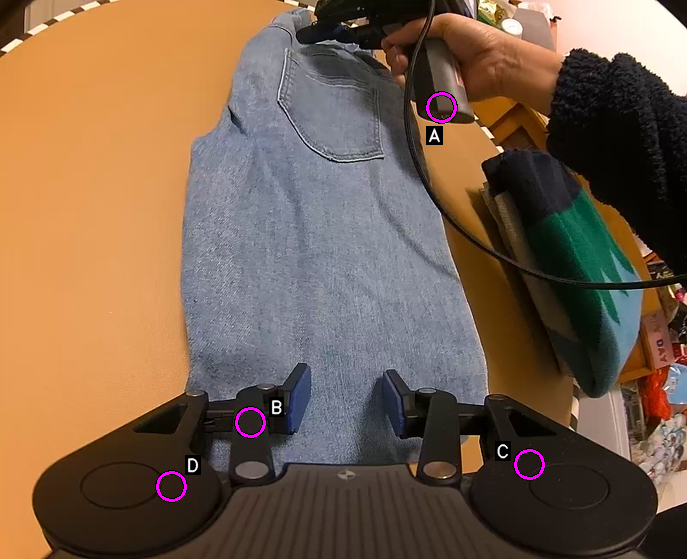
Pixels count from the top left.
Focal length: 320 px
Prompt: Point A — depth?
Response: 20.3cm

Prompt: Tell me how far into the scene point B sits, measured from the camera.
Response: 7.9cm

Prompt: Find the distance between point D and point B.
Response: 3.2cm

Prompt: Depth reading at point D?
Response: 4.8cm

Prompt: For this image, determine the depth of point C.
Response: 5.6cm

